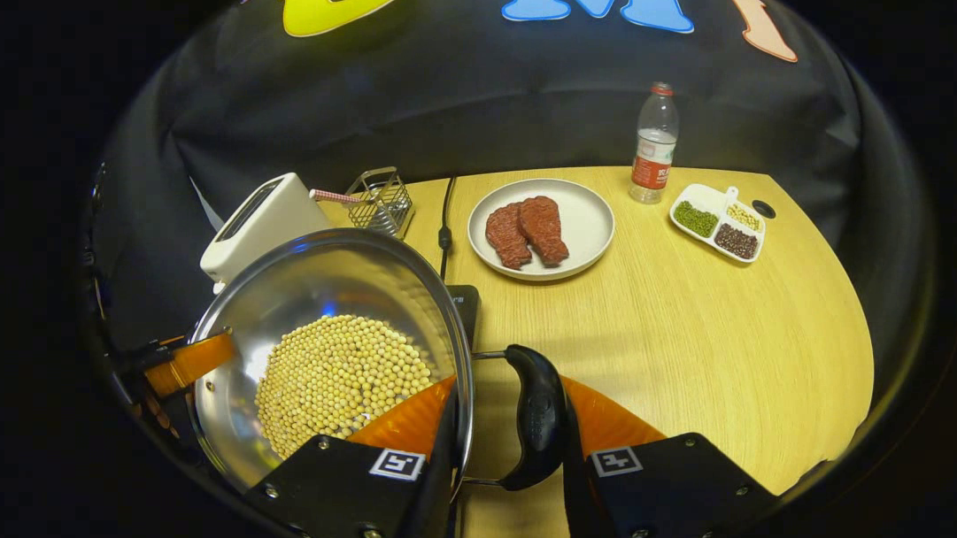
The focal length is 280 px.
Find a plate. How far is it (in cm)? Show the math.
Position in the image: (584, 211)
Edge pixels: (467, 229), (613, 229)
Apparent span = 613 - 467 = 146 px
True span ≈ 21.0 cm
Distance from the camera = focal length * true span / apparent span = 280 * 21.0 / 146 = 40.3 cm
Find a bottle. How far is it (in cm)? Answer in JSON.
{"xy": [659, 113], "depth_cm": 30.4}
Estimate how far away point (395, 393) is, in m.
0.171
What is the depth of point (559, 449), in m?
0.086
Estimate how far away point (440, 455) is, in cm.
7.1
